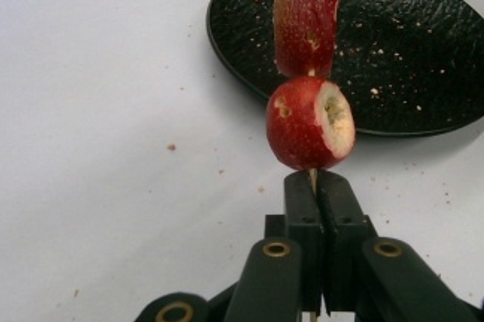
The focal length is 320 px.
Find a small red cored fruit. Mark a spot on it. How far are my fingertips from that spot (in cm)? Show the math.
Where the fingertips would meet: at (307, 200), depth ~ 11.4 cm
Small red cored fruit: at (309, 115), depth ~ 8.1 cm
Ahead = object depth - fingertip depth = 8.1 - 11.4 = -3.3 cm
Right of the fingertips ~ -0.2 cm
Down from the fingertips ~ -2.3 cm
Distance = sqrt(ahead**2 + right**2 + down**2) = sqrt((-3.3)**2 + (-0.2)**2 + (-2.3)**2) = 4.0 cm
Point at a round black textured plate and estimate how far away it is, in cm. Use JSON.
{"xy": [419, 73], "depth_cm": 22.2}
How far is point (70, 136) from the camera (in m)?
0.179
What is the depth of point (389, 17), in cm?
26.0
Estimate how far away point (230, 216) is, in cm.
16.1
